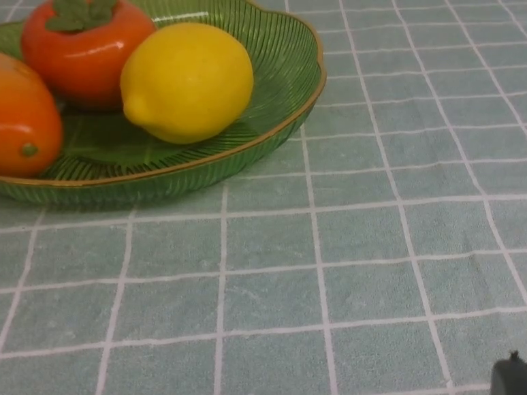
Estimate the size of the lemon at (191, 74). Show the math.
Real size ≈ 7.6 cm
Edge pixels: (156, 136), (219, 28)
Size in the image = √((219 − 156)² + (136 − 28)²) = 125 px
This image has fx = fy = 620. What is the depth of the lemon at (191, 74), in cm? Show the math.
Distance from the camera = focal length × real size / size in the image = 620 × 7.6 / 125 = 37.7 cm
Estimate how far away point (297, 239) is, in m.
0.325
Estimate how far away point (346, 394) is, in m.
0.254
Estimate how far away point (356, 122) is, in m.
0.414
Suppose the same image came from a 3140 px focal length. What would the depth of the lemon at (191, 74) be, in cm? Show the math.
Distance from the camera = focal length × real size / size in the image = 3140 × 7.6 / 125 = 190.9 cm
